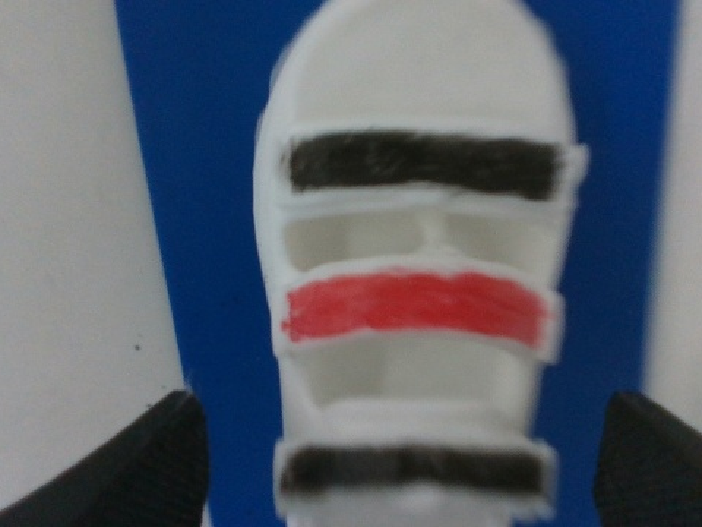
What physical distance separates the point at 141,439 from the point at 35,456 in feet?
0.233

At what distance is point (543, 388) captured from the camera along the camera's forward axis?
0.505ft

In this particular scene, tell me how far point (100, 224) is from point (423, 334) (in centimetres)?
7.1

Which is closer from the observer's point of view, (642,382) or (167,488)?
(167,488)

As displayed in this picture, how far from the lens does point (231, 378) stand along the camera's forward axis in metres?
0.147

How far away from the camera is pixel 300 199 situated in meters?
0.114

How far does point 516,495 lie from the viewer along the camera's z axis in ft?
0.330

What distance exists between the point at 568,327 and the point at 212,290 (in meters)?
0.079

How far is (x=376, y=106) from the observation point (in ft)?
0.370

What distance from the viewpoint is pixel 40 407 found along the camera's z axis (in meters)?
0.149

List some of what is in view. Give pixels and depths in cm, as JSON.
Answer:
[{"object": "mat", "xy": [179, 174], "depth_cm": 13.4}, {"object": "shoe", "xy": [411, 220], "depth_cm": 11.4}]

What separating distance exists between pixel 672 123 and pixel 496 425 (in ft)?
0.247

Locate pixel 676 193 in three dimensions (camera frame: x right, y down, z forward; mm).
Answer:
(69, -15, 140)

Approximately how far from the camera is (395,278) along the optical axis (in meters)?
0.109

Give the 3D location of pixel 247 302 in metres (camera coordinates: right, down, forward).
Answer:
(-0.022, 0.008, 0.142)

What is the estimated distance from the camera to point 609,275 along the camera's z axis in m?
0.145

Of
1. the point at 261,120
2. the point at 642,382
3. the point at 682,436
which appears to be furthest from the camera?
the point at 642,382

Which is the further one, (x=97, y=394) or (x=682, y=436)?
(x=97, y=394)
